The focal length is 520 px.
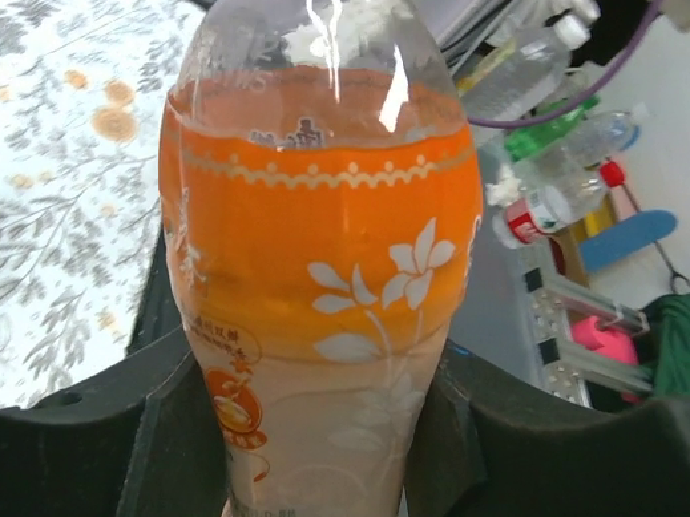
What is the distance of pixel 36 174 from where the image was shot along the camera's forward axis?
1.325 feet

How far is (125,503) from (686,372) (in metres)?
0.89

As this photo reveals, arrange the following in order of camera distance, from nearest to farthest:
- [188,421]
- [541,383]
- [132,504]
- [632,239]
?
[132,504]
[188,421]
[541,383]
[632,239]

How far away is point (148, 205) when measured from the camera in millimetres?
452

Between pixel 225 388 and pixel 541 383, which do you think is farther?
pixel 541 383

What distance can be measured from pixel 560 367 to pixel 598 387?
0.324 ft

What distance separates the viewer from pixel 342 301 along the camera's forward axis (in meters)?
0.07

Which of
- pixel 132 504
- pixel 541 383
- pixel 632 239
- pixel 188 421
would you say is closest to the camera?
pixel 132 504

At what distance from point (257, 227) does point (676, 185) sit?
8.205ft

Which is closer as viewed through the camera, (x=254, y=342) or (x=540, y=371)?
(x=254, y=342)

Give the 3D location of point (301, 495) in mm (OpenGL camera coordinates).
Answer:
(-8, -44, -98)

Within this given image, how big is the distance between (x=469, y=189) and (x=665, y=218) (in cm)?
223.7

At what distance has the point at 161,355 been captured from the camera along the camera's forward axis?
0.300 feet

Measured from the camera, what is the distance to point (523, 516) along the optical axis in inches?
2.31

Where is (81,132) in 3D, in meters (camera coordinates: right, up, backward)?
(-0.234, 0.112, -0.446)

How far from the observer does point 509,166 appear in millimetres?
878

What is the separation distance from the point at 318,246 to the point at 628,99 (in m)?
2.80

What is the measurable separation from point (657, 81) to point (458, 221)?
2771mm

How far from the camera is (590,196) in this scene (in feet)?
2.29

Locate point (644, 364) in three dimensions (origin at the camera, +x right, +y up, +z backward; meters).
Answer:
(0.457, -0.162, -0.821)

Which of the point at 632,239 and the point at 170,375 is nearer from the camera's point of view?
the point at 170,375

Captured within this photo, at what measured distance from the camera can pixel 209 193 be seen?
0.230 ft

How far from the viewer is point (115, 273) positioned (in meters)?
0.41
